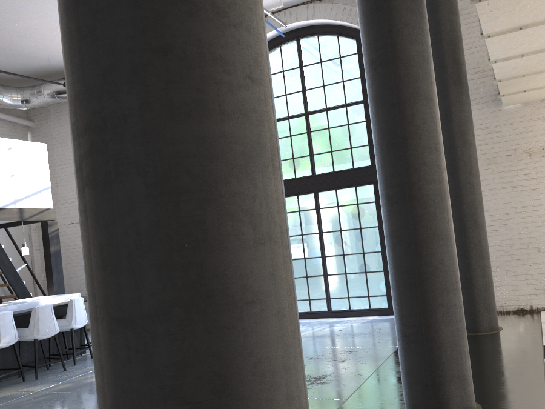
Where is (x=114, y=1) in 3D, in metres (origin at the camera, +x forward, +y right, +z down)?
(1.20, -0.35, -0.44)

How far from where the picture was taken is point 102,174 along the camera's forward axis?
1206 mm

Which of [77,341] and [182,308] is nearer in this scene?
[182,308]

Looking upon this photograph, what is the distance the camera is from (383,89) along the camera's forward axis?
4.07 metres

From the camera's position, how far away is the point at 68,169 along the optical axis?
38.2 ft

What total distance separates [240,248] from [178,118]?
0.31 m

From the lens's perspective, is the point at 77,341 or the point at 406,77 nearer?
the point at 406,77

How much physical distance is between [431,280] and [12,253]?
1010cm

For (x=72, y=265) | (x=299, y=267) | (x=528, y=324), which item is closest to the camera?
(x=528, y=324)

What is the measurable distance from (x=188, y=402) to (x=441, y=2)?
6900 mm

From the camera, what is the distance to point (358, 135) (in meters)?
9.14

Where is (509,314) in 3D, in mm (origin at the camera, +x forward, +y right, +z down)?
(7636, 3419, 1589)

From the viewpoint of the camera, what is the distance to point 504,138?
7837 mm

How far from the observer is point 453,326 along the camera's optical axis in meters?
3.90

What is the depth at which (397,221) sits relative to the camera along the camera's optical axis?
401 centimetres

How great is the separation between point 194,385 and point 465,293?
20.3 feet

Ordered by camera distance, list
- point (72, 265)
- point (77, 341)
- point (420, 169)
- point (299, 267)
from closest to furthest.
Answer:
point (420, 169)
point (77, 341)
point (299, 267)
point (72, 265)

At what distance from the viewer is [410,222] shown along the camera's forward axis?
3.95 meters

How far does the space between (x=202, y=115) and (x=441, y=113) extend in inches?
244

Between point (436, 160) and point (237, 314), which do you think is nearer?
point (237, 314)

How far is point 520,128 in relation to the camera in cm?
774

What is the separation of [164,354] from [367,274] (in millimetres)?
8156

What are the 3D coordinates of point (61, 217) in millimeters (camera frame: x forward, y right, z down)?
(11715, -4570, 279)
